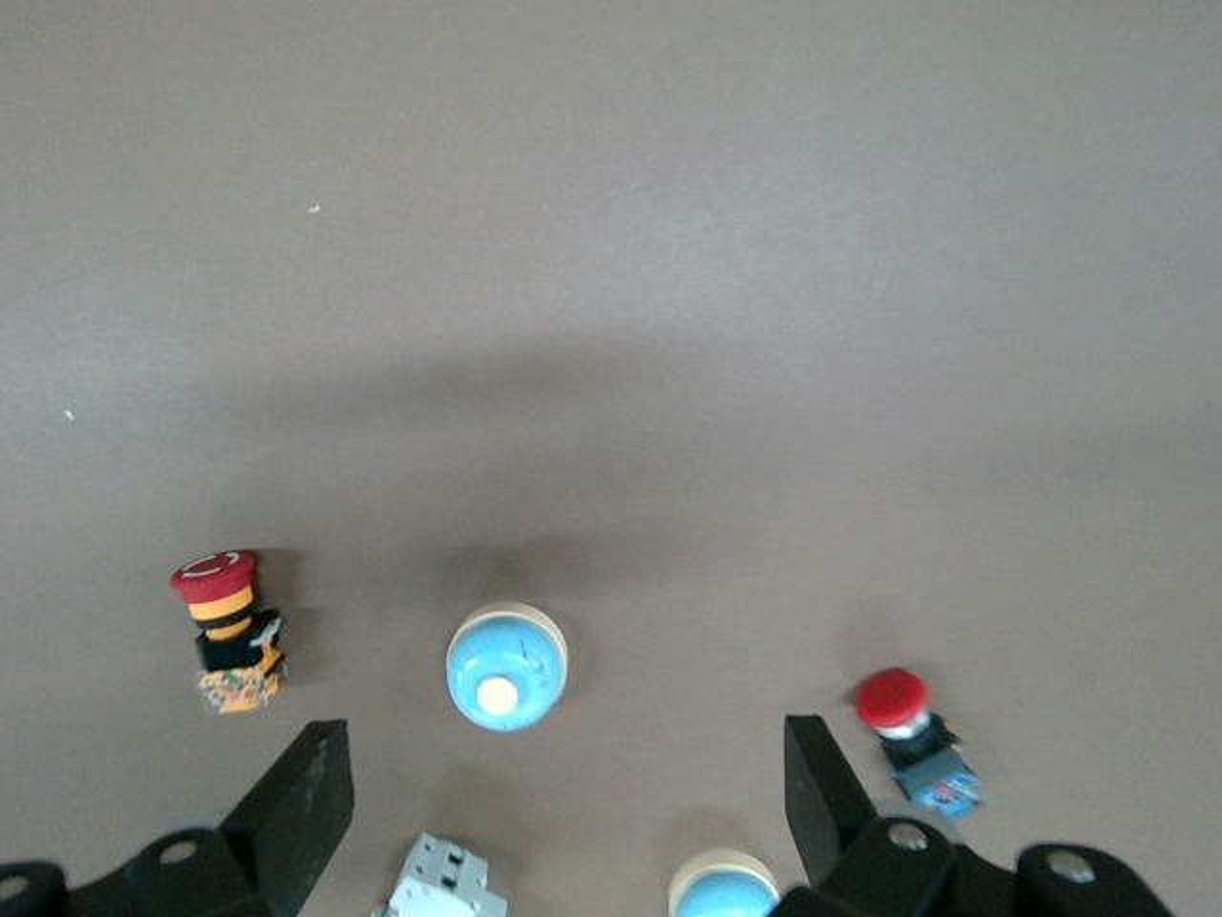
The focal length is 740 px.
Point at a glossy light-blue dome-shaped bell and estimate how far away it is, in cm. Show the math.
Location: (506, 660)
Edges: (506, 602), (506, 730)
Apparent size = 730 - 602 = 128 px
True size ~ 6.4 cm
Depth = focal length * true size / apparent size = 740 * 6.4 / 128 = 37.0 cm
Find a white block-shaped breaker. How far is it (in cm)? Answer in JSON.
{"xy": [443, 879], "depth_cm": 40.3}
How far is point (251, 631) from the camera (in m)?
0.38
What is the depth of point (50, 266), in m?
0.36
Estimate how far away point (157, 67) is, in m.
0.34
